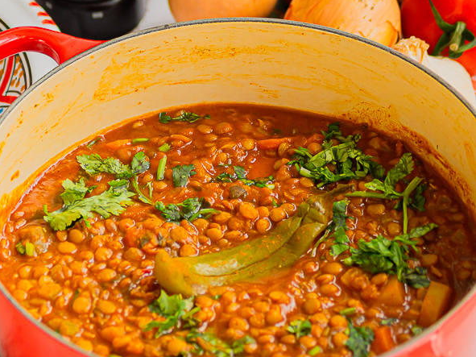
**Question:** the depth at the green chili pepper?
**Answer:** 579 mm

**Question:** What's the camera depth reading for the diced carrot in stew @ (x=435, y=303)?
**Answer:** 553 mm

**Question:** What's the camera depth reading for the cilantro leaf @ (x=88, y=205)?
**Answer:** 603 mm

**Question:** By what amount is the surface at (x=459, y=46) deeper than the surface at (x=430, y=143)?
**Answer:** 98 mm

